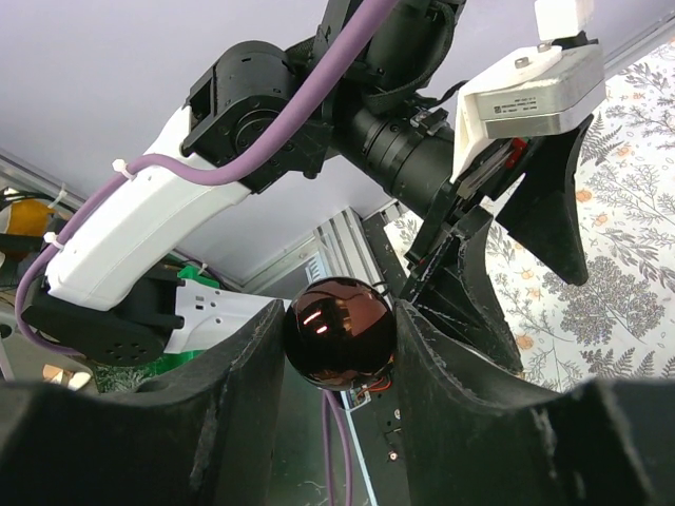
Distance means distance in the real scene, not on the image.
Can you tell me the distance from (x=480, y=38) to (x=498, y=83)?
521mm

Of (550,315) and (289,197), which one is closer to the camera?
(550,315)

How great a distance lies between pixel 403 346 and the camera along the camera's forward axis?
98 mm

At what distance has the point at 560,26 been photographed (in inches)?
7.02

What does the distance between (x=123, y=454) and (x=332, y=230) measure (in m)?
0.77

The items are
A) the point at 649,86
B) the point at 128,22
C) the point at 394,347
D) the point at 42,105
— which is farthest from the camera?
the point at 649,86

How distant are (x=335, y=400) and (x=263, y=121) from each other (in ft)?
1.64

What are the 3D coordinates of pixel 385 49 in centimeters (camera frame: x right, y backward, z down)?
(2.4, -22.5, -11.4)

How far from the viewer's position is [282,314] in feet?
0.40

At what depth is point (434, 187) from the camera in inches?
9.52

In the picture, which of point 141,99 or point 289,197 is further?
point 289,197

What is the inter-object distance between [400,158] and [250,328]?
0.17m

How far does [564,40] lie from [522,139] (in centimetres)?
5.4

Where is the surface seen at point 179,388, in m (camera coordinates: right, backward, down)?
(-0.028, -0.072, 0.023)

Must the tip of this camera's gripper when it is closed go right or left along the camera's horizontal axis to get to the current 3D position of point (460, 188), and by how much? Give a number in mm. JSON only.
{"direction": "right", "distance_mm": 63}

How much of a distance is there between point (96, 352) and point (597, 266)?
0.56 meters

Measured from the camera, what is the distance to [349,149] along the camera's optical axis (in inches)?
10.73

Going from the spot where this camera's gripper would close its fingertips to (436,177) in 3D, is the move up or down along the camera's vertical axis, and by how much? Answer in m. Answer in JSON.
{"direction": "up", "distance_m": 0.066}

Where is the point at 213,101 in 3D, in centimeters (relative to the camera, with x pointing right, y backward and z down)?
(-7.5, -24.0, -9.1)

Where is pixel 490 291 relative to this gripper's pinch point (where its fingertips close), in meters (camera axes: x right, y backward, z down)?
(0.084, -0.078, -0.001)

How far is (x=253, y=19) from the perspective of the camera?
0.52m

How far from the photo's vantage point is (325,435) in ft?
1.95

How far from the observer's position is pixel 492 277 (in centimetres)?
58.4

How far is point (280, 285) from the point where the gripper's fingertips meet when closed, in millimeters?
673

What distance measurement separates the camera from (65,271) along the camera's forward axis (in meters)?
0.30

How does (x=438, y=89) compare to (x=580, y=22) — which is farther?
(x=438, y=89)

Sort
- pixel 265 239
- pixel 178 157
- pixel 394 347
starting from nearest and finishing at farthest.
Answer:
pixel 394 347 → pixel 178 157 → pixel 265 239
